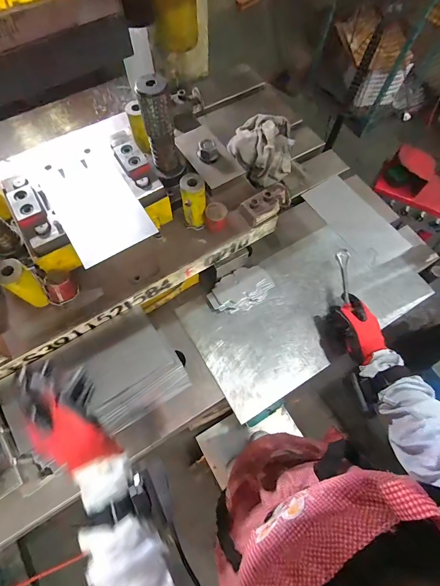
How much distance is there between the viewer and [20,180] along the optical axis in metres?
0.518

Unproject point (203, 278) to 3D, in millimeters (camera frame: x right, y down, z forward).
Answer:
(-35, -32, 676)

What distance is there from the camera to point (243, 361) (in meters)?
0.629

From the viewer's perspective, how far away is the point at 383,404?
1.618 feet

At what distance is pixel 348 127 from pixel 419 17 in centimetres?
68.7

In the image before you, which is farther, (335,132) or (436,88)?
(436,88)

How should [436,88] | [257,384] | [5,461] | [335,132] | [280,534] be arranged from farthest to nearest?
[436,88] → [335,132] → [257,384] → [5,461] → [280,534]

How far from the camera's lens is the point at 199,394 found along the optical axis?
611 millimetres

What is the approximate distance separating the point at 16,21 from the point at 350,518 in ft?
1.609

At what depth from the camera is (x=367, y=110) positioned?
83.87 inches

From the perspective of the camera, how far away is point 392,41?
72.66 inches

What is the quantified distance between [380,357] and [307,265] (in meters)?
0.255

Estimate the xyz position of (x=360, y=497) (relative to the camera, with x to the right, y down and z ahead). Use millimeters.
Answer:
(119, 173, 266)

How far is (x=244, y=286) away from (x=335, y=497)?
0.429 m

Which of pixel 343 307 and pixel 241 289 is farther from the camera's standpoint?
pixel 241 289

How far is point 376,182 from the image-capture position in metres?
1.177

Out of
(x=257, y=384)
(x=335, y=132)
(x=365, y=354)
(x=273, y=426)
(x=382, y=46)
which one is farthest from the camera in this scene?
(x=382, y=46)

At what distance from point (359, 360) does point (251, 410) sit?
0.711 feet

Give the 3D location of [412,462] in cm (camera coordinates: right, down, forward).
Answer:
(26.5, 23.4, 43.5)

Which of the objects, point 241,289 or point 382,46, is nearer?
point 241,289

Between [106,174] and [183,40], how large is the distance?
0.279 metres

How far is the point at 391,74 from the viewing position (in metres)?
2.017

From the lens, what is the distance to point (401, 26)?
175.5 centimetres
